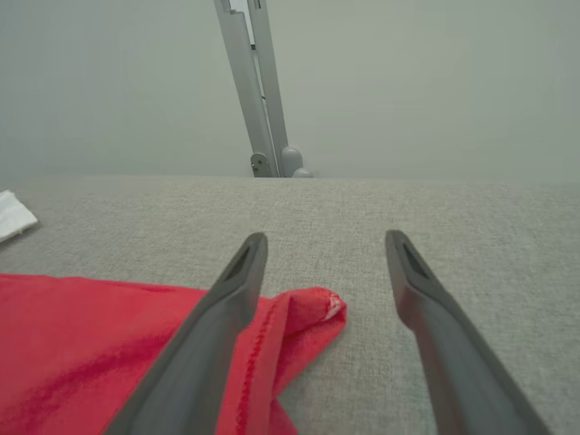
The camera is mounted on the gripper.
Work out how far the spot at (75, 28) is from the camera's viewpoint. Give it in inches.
About 19.9 in.
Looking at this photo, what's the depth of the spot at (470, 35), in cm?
About 38.7 cm.
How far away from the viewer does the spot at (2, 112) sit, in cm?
About 66.5 cm.
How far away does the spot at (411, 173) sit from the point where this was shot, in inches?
About 21.6 in.
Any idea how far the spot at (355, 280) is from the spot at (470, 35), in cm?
About 41.9 cm.
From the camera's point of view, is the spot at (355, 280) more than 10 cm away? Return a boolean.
True
